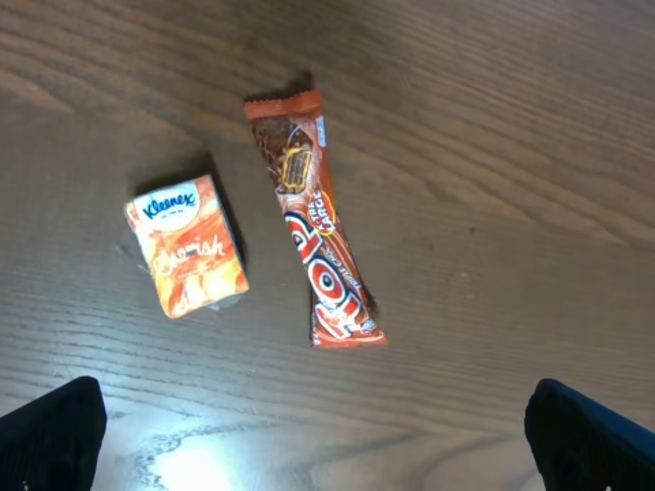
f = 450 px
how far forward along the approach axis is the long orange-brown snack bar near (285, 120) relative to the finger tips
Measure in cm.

Looks like 21.4 cm.

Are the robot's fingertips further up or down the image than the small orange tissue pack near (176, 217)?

The robot's fingertips are further down in the image.

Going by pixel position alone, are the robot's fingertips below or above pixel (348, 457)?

The robot's fingertips appear above pixel (348, 457) in the photo.

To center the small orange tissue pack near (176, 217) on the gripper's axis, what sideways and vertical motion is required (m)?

It's 0.079 m to the left and 0.026 m down.

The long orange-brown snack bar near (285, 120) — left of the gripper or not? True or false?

true

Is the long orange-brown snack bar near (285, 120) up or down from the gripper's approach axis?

Shift up.

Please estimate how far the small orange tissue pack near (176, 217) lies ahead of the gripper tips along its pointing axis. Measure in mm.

167 mm more.

